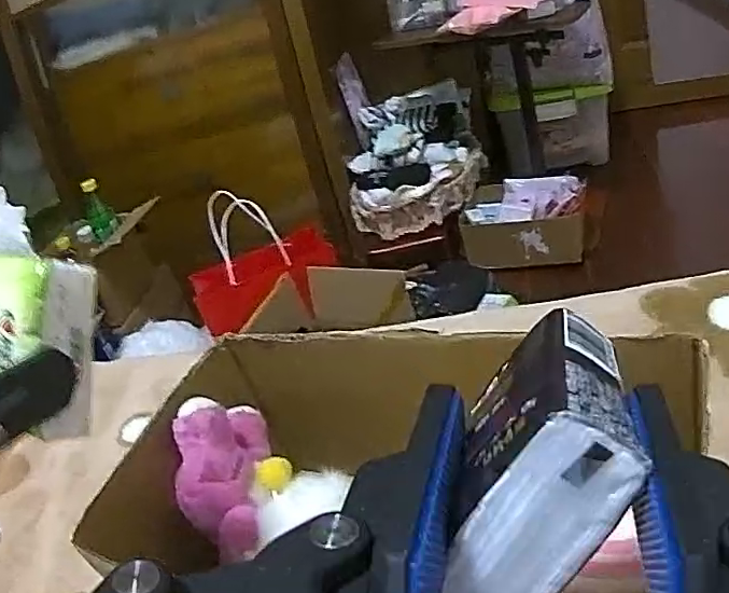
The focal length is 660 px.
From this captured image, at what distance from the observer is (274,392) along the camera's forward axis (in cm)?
35.9

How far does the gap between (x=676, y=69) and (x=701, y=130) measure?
27.6cm

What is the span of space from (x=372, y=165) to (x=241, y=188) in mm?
367

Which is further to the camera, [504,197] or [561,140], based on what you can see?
[561,140]

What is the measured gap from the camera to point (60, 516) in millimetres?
433

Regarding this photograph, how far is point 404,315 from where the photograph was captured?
3.000 feet

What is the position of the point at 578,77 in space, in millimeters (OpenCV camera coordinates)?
(481, -506, 1413)

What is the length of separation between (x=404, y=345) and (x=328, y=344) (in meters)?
0.040

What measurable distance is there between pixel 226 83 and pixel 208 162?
0.198 meters

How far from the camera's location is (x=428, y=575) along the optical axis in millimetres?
81

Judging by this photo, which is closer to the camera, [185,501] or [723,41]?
[185,501]

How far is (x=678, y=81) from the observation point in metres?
1.783

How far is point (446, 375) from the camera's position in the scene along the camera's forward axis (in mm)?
299

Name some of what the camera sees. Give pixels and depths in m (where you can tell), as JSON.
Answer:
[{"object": "black tissue pack", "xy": [546, 469], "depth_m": 0.086}, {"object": "pink plush", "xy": [213, 469], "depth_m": 0.294}, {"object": "cardboard box", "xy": [439, 371]}]

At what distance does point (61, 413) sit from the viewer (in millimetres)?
182

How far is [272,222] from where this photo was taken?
1.581 m

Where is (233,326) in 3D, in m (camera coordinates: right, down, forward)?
(-0.200, 0.046, 0.992)
